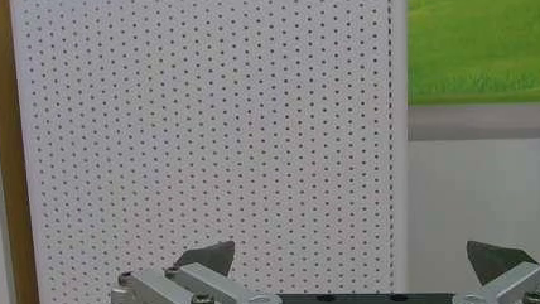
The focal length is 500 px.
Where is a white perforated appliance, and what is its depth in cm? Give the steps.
Pixel: (211, 70)
Endpoints: (28, 184), (404, 165)
Size in the image = √((404 - 28)² + (184 - 165)²) = 376 px
Real size ≈ 53.5 cm
Depth = focal length × real size / size in the image = 500 × 53.5 / 376 = 71.1 cm
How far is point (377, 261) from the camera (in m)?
0.685
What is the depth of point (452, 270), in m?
1.217
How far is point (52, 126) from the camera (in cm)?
69.4
